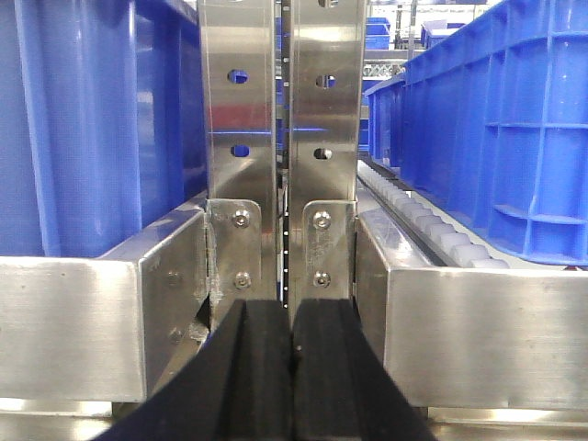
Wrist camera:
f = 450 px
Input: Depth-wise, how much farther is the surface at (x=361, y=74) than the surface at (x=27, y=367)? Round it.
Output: About 9cm.
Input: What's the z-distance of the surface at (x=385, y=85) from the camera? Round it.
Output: About 78cm.
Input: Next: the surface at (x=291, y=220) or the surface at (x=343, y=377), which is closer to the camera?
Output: The surface at (x=343, y=377).
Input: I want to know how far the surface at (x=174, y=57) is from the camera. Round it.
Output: About 34cm.
